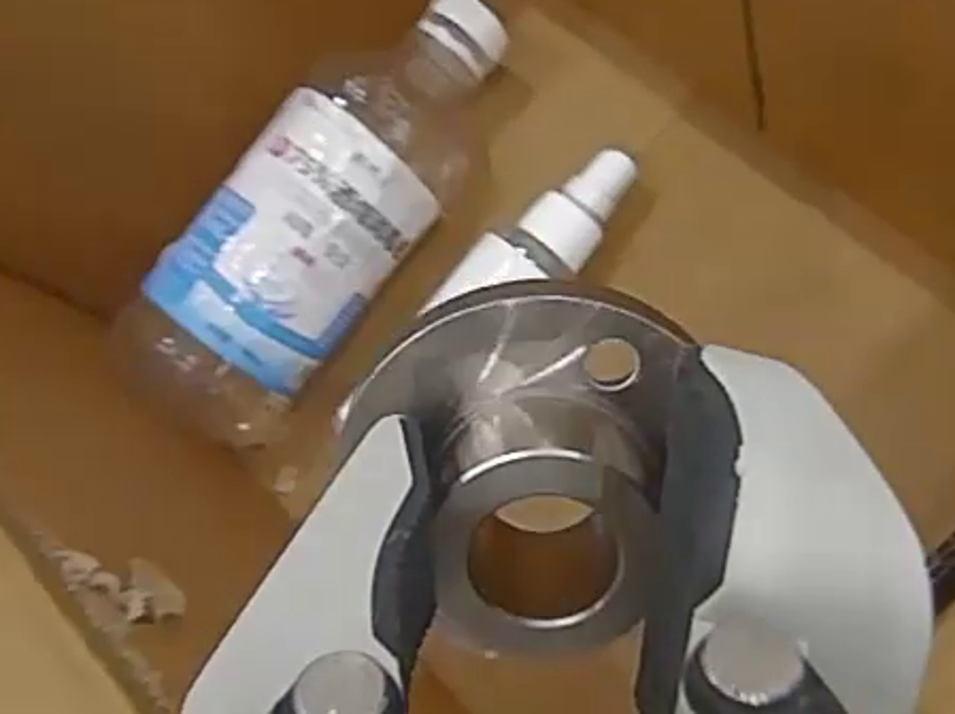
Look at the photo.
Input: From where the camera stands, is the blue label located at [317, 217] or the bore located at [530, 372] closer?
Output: the bore
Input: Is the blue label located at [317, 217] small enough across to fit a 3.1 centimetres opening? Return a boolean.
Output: false
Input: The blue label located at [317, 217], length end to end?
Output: 9.0 centimetres
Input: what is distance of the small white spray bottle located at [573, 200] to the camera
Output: 35.2 centimetres
